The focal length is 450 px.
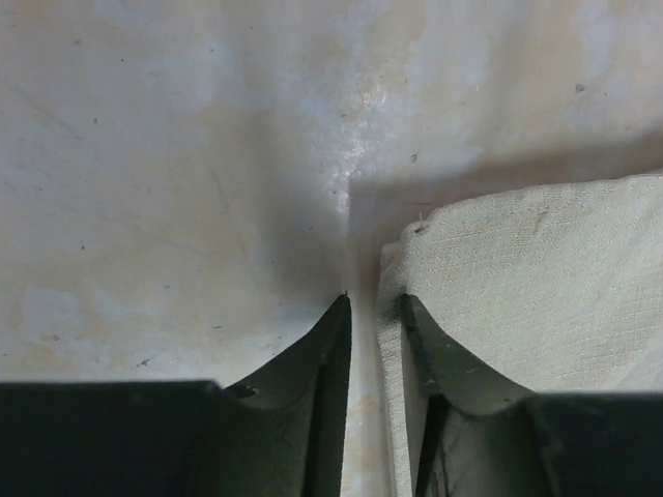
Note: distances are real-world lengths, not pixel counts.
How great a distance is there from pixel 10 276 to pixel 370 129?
9.8cm

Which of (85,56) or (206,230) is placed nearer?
(85,56)

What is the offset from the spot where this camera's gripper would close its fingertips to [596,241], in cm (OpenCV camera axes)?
(9.4, -2.2, 2.6)

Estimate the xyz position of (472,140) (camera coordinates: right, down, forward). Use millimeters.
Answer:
(45, -35, 139)

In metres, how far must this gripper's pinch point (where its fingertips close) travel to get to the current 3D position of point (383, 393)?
0.051

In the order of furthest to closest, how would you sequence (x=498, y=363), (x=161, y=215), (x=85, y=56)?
(x=498, y=363) → (x=161, y=215) → (x=85, y=56)

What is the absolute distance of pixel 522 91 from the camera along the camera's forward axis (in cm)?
13.6

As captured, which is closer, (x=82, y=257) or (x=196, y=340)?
(x=82, y=257)

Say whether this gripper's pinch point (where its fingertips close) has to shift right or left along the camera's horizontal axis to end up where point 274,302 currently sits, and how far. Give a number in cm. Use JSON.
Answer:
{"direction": "left", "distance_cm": 3.3}

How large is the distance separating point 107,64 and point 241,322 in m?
0.078

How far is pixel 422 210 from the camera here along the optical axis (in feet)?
0.476

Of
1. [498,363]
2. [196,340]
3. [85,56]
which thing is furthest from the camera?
[498,363]

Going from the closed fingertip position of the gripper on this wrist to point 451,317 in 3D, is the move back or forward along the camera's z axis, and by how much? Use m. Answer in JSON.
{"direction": "forward", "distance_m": 0.021}

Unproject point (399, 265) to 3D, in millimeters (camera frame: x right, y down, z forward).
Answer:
(23, 6, 149)

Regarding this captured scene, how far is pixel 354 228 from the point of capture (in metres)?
0.140

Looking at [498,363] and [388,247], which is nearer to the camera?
[388,247]

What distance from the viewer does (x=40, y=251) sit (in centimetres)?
11.6

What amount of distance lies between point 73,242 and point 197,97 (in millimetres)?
48

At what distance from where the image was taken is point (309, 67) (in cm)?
11.4

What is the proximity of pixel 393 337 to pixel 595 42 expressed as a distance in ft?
0.395

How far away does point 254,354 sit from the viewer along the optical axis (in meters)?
0.151

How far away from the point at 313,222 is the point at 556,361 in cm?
15.0

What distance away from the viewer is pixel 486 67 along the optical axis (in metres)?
0.129

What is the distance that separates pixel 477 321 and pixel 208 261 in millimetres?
107

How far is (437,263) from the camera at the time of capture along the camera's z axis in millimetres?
154

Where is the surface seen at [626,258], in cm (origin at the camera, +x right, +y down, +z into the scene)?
(13.2, 0.4, 18.7)

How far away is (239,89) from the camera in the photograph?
0.367ft
